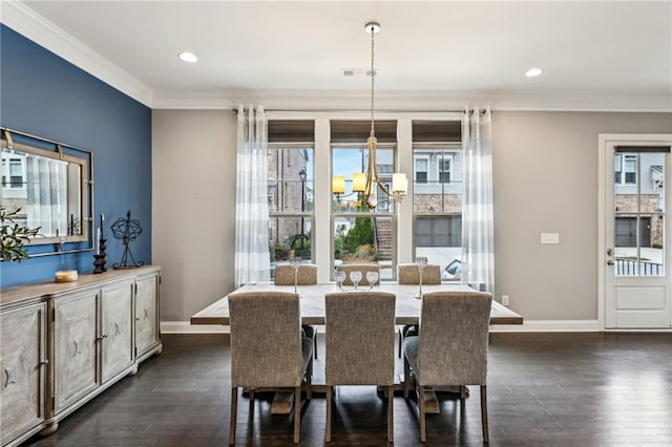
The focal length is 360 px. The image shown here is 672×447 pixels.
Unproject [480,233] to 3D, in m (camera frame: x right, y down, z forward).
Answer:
(1.66, 0.11, 4.14)

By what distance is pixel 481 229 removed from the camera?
4137mm

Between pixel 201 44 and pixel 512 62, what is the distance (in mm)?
2831

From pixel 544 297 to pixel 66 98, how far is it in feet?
17.2

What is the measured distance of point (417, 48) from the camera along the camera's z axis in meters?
3.12

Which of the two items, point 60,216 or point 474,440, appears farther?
point 60,216

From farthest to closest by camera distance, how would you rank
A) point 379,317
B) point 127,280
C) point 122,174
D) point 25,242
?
point 122,174 → point 127,280 → point 25,242 → point 379,317

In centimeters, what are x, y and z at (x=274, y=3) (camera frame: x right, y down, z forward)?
(-42, -151, 248)

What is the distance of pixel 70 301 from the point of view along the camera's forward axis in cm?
238

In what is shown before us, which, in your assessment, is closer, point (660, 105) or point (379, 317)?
point (379, 317)

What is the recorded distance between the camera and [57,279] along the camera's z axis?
258 cm

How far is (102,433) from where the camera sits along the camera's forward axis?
228cm

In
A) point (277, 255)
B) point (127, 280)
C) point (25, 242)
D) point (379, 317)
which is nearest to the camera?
point (379, 317)

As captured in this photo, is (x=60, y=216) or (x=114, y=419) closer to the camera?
(x=114, y=419)

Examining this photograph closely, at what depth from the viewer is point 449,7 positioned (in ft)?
8.25

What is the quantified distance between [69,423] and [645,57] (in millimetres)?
5459

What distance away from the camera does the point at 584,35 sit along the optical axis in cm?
289

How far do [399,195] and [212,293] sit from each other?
264cm

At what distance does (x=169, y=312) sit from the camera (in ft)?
13.8

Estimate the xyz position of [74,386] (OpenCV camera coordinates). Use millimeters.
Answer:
(-1761, 1097, 2424)

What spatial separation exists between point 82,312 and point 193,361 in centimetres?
122

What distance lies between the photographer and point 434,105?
4.27 m

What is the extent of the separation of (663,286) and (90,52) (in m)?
6.59
